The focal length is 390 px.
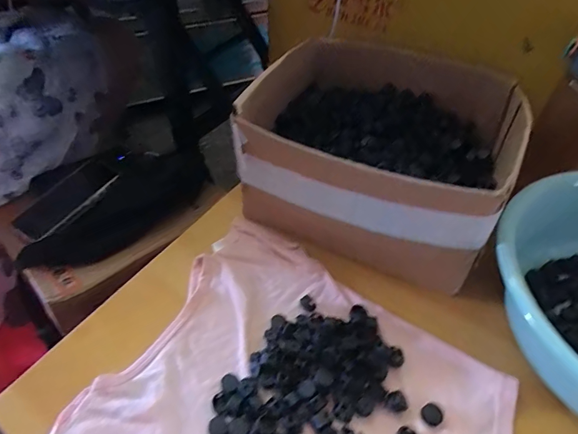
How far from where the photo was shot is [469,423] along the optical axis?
33.2cm

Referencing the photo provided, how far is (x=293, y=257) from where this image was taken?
0.446 meters

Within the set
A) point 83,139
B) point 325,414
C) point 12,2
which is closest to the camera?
point 325,414

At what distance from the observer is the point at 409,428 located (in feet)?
1.070

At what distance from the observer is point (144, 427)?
0.326 m

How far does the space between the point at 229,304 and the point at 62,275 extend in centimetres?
24.7

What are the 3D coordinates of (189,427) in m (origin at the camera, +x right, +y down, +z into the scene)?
(-0.083, 0.175, 0.327)

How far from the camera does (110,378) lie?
0.352m

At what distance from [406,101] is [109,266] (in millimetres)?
441

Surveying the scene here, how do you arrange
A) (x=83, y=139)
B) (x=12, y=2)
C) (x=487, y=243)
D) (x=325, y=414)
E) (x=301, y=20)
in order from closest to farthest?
(x=325, y=414) < (x=487, y=243) < (x=301, y=20) < (x=83, y=139) < (x=12, y=2)

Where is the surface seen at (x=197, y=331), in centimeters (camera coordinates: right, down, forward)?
(-9.1, 11.4, 39.1)

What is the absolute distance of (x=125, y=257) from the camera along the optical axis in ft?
1.696

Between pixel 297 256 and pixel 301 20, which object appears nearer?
pixel 297 256

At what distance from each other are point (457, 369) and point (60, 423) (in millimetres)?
348

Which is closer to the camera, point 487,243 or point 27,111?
point 487,243

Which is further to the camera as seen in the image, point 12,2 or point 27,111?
point 12,2

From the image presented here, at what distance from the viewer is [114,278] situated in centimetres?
50.5

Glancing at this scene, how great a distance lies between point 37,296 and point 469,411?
1.553 feet

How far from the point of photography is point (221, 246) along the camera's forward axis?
1.495 ft

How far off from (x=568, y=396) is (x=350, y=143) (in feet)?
1.071

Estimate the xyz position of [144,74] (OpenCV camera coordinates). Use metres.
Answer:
(-0.265, -0.261, 0.718)

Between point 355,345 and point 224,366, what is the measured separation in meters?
0.123

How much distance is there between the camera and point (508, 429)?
329 mm
